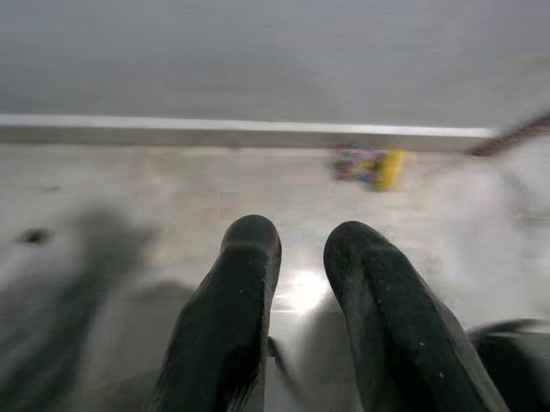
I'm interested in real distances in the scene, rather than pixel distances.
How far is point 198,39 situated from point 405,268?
400mm

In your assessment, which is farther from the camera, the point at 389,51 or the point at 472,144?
the point at 472,144

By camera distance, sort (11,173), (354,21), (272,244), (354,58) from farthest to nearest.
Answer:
(11,173) > (354,58) > (354,21) > (272,244)

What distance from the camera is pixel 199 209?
66.5cm

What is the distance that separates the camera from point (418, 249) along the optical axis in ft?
2.337

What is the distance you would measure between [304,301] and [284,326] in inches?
2.27

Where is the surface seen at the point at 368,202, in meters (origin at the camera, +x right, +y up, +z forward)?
(0.181, 0.007, 0.710)

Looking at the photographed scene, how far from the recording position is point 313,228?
68.2 cm

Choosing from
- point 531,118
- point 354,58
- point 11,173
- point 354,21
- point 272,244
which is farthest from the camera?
point 11,173

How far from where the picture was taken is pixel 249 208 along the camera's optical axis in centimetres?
67.6

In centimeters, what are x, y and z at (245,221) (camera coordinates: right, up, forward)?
(-0.9, -0.4, 9.6)

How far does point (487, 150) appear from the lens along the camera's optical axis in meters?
0.742

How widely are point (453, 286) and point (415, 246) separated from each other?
0.110 metres

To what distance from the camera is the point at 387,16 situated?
0.370 meters

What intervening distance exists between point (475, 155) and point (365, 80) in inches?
16.88

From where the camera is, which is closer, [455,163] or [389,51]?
[389,51]

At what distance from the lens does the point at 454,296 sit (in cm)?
70.4

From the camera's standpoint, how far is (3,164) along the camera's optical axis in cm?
71.4

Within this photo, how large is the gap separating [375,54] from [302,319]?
45.8 centimetres

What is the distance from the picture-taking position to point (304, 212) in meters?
0.686

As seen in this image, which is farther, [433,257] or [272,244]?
[433,257]

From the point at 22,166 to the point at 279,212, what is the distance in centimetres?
53.8

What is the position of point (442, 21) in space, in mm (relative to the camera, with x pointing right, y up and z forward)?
(177, 201, 378)
